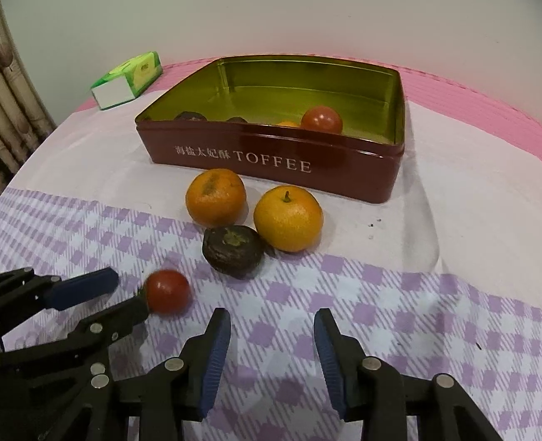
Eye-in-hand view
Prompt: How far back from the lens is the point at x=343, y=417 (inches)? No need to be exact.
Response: Approximately 2 inches

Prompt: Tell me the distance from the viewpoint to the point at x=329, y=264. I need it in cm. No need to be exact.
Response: Approximately 15 centimeters

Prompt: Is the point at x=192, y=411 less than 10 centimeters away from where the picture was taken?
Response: Yep

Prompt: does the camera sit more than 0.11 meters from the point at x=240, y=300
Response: Yep

